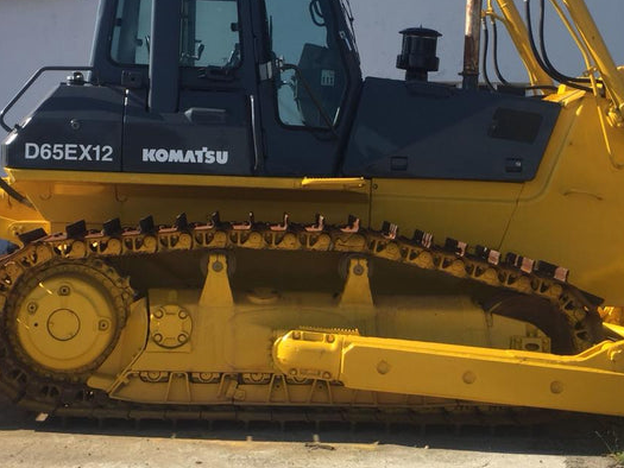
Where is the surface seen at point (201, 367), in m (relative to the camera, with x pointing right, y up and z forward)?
(-0.66, -0.79, 5.29)

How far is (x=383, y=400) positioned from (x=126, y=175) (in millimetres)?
2041

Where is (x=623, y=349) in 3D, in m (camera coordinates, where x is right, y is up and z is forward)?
(1.73, -0.64, 4.89)

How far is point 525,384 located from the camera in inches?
192

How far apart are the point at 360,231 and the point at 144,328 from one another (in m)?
1.43

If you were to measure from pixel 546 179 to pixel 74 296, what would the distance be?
2.94 m

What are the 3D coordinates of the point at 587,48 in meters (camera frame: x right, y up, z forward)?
(1.68, 1.13, 5.28)

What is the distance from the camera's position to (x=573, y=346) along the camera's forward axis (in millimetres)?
5365

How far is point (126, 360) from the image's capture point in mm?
5344

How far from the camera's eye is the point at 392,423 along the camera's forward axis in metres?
5.36

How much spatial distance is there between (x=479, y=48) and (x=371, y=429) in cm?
292

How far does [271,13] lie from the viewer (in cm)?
534

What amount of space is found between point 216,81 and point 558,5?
2.12m

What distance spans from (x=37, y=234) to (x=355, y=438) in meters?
2.26

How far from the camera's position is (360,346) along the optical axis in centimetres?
490

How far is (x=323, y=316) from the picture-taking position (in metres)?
5.26

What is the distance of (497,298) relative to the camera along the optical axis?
17.7 feet

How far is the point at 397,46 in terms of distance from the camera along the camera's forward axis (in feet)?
46.6
